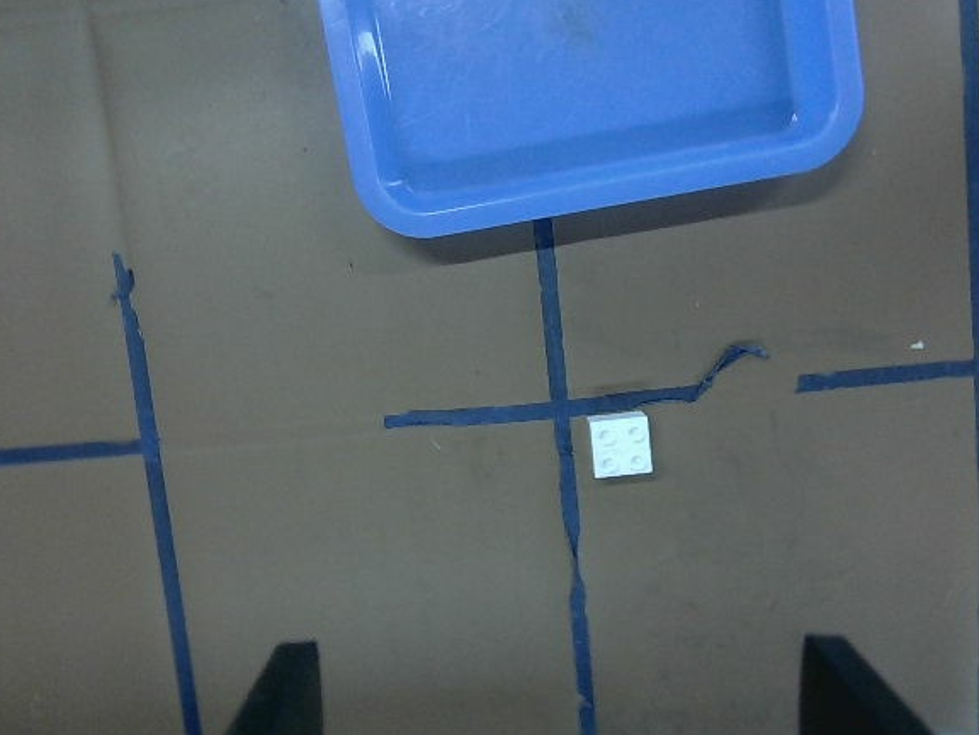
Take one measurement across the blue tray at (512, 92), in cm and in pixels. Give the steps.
Real size ≈ 26.8 cm
Opposite edges: (339, 100), (862, 100)
Size in pixels = 862 - 339 = 523 px
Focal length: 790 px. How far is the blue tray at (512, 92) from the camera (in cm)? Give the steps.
Distance from the camera = focal length · real size / size in pixels = 790 · 26.8 / 523 = 40.5 cm
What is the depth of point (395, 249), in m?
0.444
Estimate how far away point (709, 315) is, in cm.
44.4
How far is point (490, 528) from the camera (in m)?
0.461
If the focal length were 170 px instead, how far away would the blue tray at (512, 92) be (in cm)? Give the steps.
Distance from the camera = focal length · real size / size in pixels = 170 · 26.8 / 523 = 8.7 cm
